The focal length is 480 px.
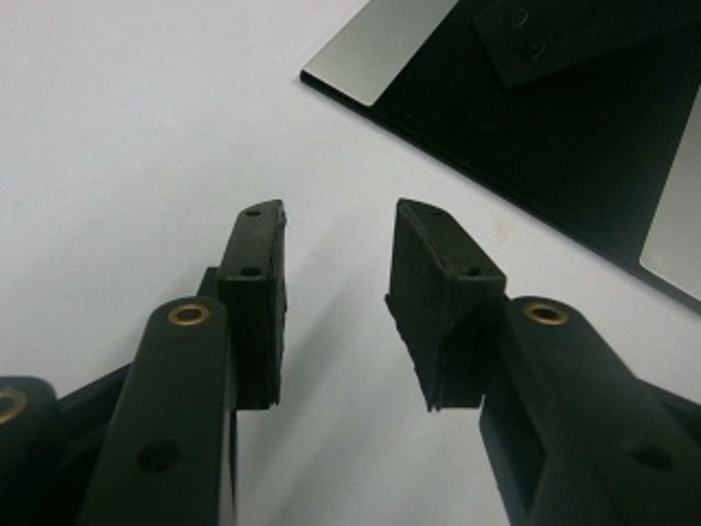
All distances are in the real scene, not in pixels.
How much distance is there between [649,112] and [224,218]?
0.570 feet

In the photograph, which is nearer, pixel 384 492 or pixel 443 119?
pixel 384 492

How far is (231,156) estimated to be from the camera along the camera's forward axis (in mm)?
154

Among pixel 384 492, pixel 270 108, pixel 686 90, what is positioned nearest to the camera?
pixel 384 492

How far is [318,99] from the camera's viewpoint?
173 mm

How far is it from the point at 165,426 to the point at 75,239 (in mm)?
99

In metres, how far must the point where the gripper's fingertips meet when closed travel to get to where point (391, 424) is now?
0.044

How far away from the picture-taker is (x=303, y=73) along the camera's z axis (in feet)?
0.576

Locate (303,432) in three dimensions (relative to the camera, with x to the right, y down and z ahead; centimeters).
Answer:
(-1.2, 4.3, 12.0)

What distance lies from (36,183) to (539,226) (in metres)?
0.162

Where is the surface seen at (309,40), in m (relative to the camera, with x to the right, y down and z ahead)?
(-0.016, -0.087, 0.186)

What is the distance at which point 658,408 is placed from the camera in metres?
0.061

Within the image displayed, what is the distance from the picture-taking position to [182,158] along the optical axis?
5.91 inches

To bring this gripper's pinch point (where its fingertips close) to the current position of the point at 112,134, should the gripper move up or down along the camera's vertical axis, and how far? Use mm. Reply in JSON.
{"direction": "up", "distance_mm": 44}

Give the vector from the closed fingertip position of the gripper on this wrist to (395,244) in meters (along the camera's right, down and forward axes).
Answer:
(0.010, -0.006, 0.002)

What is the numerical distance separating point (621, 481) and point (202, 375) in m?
0.050

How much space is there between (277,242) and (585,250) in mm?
116

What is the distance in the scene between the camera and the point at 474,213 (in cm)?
16.3

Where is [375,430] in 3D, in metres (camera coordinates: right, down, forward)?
(0.006, 0.043, 0.124)

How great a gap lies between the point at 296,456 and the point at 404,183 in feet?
0.307

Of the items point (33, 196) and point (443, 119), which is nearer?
point (33, 196)

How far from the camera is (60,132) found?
14.5 cm

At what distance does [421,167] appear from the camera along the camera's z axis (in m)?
0.168

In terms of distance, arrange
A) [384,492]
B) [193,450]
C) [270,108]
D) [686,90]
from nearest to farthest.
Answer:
[193,450], [384,492], [270,108], [686,90]

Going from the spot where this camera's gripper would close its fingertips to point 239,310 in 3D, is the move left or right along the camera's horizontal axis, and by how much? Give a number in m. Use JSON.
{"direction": "left", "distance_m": 0.019}

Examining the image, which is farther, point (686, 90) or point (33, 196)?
point (686, 90)

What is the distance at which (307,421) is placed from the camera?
0.121m
